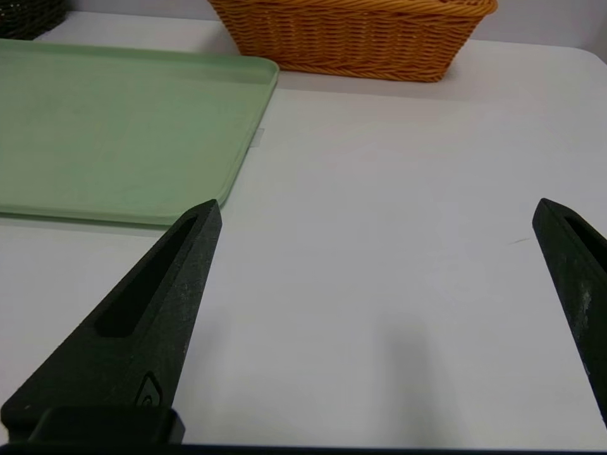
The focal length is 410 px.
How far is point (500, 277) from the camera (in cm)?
24.8
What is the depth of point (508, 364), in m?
0.206
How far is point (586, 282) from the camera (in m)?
0.091
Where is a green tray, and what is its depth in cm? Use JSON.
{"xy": [88, 133], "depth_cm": 33.9}
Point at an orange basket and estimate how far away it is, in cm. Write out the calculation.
Position in the image: (394, 40)
Edges: (234, 40), (466, 40)
Apparent span = 466 − 234 = 232 px
Actual span ≈ 24.0 cm
Depth = focal length × actual span ÷ apparent span = 410 × 24.0 ÷ 232 = 42.4 cm
